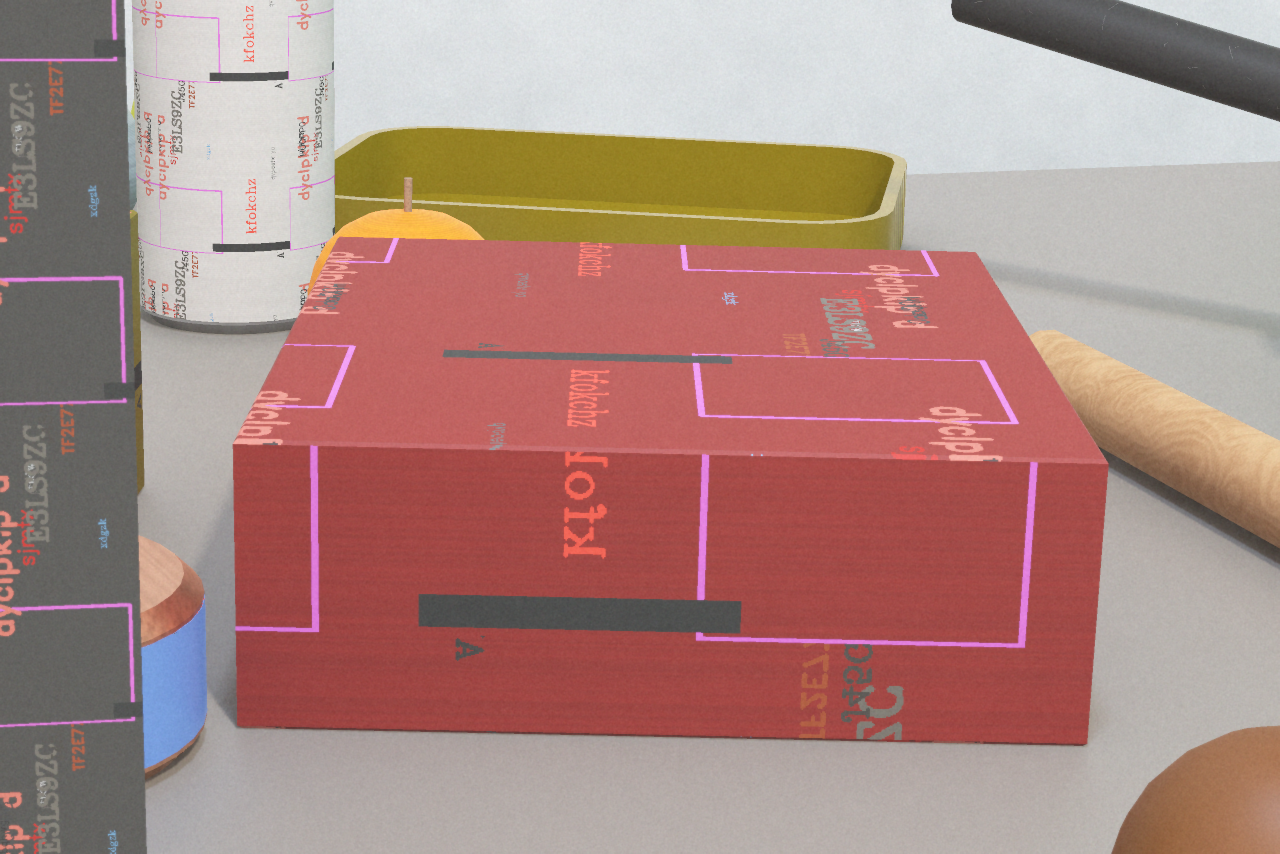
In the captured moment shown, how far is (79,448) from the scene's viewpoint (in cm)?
39.8

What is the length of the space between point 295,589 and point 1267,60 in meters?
0.422

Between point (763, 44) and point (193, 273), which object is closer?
point (193, 273)

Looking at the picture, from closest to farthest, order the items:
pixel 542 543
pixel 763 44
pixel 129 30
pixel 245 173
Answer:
pixel 542 543 < pixel 245 173 < pixel 129 30 < pixel 763 44

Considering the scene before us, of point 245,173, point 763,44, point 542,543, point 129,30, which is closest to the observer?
point 542,543

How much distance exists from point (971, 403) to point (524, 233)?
0.390 meters

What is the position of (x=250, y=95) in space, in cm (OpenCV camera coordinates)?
(-12.6, -10.7, 85.6)

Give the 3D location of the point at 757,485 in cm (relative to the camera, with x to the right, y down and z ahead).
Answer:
(2.4, 1.2, 53.7)

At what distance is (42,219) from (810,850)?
7.79 inches

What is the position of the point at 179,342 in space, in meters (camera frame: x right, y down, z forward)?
(-0.151, -0.028, 0.867)

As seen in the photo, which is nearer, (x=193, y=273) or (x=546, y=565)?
(x=546, y=565)

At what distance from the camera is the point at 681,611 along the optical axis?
54.5 cm

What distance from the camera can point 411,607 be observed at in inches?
21.41

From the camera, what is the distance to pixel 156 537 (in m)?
0.672

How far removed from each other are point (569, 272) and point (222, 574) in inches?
4.83

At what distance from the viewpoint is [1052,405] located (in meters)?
0.577

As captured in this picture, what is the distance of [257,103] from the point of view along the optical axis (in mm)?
857

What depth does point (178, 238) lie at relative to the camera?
2.856 ft

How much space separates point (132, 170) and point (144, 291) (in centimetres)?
10.7

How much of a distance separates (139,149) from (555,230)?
0.152 metres

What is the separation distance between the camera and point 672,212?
1087mm

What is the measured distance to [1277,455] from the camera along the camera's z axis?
681 mm
